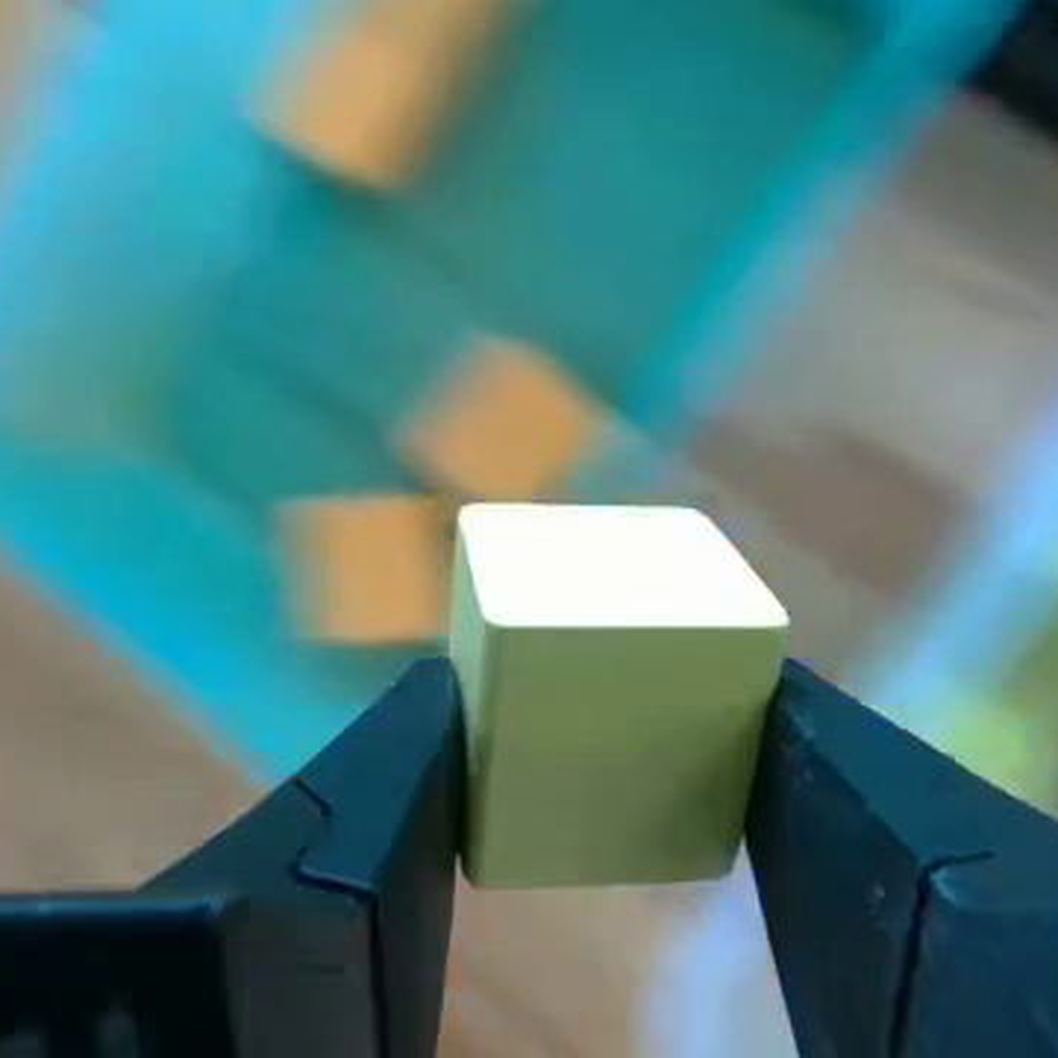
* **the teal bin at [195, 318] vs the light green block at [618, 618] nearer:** The light green block.
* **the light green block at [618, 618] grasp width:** 0.03 m.
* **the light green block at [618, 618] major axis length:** 0.04 m.
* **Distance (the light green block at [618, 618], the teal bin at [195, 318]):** 0.19 m.
